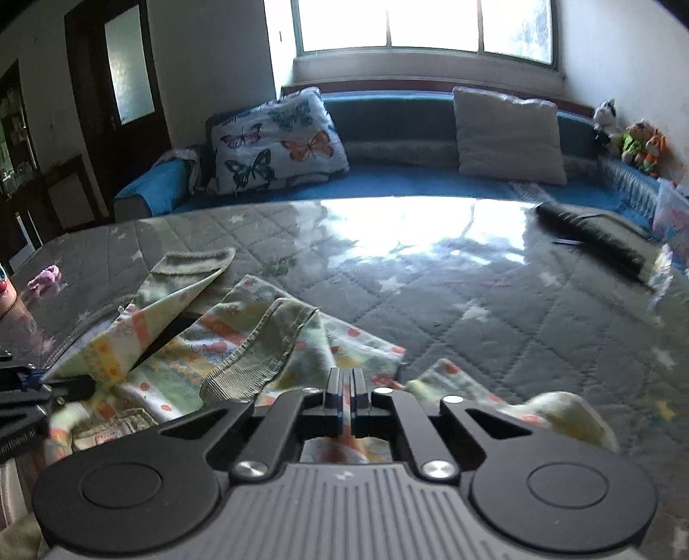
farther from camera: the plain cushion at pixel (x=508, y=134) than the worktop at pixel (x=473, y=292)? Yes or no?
Yes
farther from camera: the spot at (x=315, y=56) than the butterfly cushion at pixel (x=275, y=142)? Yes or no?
Yes
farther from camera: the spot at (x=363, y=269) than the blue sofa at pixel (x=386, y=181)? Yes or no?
No
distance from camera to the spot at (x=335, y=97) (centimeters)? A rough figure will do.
149
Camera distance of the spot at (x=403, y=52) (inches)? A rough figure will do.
70
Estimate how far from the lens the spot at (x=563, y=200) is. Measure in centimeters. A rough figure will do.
119
